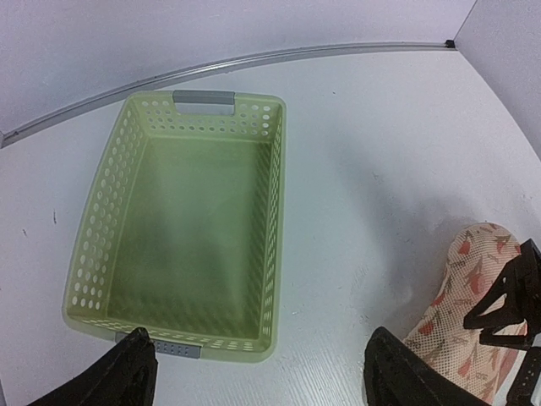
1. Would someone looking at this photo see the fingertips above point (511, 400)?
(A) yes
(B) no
(A)
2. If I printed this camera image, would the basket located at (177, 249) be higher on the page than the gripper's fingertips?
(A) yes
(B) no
(A)
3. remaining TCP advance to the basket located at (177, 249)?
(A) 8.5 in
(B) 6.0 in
(A)
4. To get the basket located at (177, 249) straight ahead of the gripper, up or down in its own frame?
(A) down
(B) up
(A)
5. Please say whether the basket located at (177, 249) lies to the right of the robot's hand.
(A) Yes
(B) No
(B)
